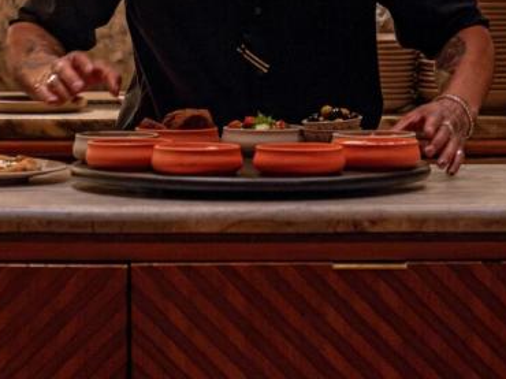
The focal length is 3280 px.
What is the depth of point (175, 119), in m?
4.990
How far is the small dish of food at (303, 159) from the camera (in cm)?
467.9
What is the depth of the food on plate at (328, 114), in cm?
511.5
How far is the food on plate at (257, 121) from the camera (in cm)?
499.6
